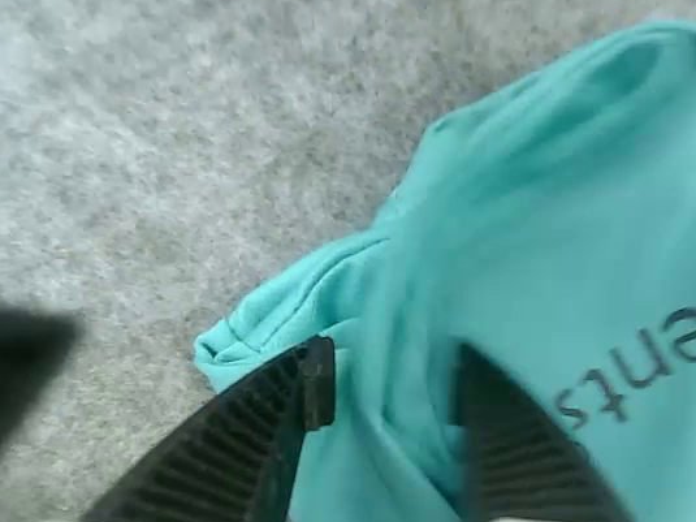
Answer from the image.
As far as I can tell, point <223, 487> is 89 mm from the camera.
The difference in camera distance, point <216, 60> minus point <681, 198>, is 24 mm.
In this photo, of point <234, 385> and point <240, 257>, the one closer to the camera is point <234, 385>.
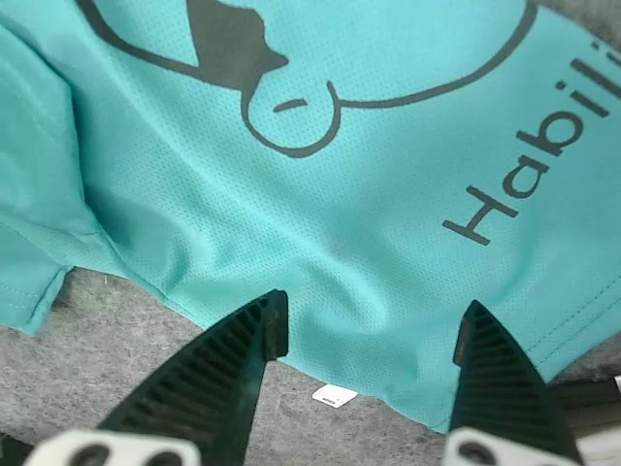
As far as I can tell, point <338, 184> is 145 mm from the camera.
The difference in camera distance, point <257, 428> minus point <441, 299>, is 61 mm.
In this photo, of point <415, 110> and point <536, 280>, the one closer to the camera is point <415, 110>.
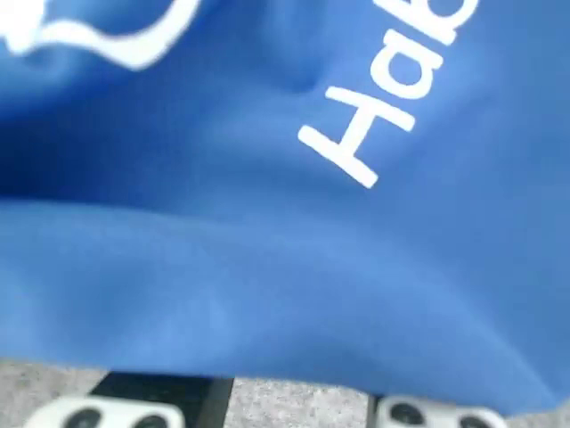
As far as I can tell, point <131, 392> is 79 mm from the camera.
